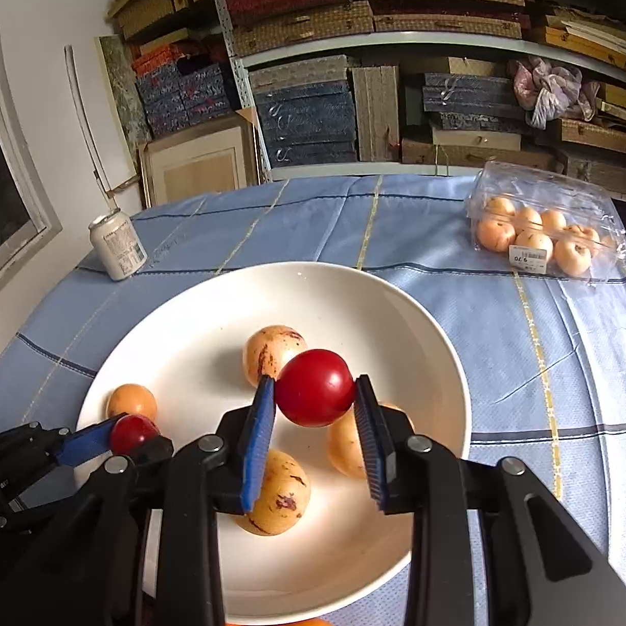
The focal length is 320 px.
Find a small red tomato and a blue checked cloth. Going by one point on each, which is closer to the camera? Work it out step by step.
Small red tomato: pixel (313, 386), depth ≈ 11.2 cm
Blue checked cloth: pixel (541, 407), depth ≈ 15.9 cm
Comparison: 11.2 < 15.9
Closer to the camera: small red tomato
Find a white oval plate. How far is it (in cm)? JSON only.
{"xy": [344, 548], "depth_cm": 11.8}
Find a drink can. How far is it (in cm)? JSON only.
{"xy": [114, 239], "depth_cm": 34.6}
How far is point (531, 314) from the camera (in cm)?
21.6
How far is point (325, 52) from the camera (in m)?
0.898
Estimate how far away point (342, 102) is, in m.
1.005
